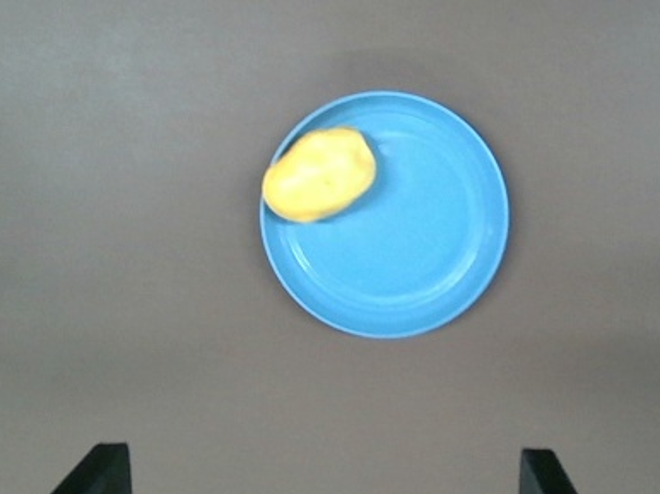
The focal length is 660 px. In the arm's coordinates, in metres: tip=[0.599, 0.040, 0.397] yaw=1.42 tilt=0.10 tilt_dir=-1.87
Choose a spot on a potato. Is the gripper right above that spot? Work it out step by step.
Potato: pixel (317, 175)
Spot straight below the gripper: (402, 245)
Offset right in the picture ~ -0.063 m
Offset up in the picture ~ 0.059 m
Picture right, in the arm's axes = (cos(yaw), sin(yaw)) = (cos(1.42), sin(1.42)) = (0.150, 0.989)
Picture up, in the arm's axes = (-sin(yaw), cos(yaw)) = (-0.989, 0.150)
Move = offset right * picture right + offset up * picture up = -0.063 * (0.150, 0.989) + 0.059 * (-0.989, 0.150) = (-0.068, -0.053) m
Target = tip + move = (0.599, 0.040) + (-0.068, -0.053) = (0.531, -0.013) m
Length of the move = sqrt((-0.068)**2 + (-0.053)**2) = 0.086 m
Lined up (within 0.02 m)? 0.086 >= 0.02, so no
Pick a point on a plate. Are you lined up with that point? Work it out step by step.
Plate: pixel (424, 252)
Spot straight below the gripper: (402, 245)
Offset right in the picture ~ 0.018 m
Offset up in the picture ~ -0.006 m
Picture right, in the arm's axes = (cos(yaw), sin(yaw)) = (cos(1.42), sin(1.42)) = (0.150, 0.989)
Picture up, in the arm's axes = (-sin(yaw), cos(yaw)) = (-0.989, 0.150)
Move = offset right * picture right + offset up * picture up = 0.018 * (0.150, 0.989) + (-0.006) * (-0.989, 0.150) = (0.009, 0.017) m
Target = tip + move = (0.599, 0.040) + (0.009, 0.017) = (0.608, 0.057) m
Length of the move = sqrt(0.009**2 + 0.017**2) = 0.019 m
Lined up (within 0.02 m)? 0.019 < 0.02, so yes
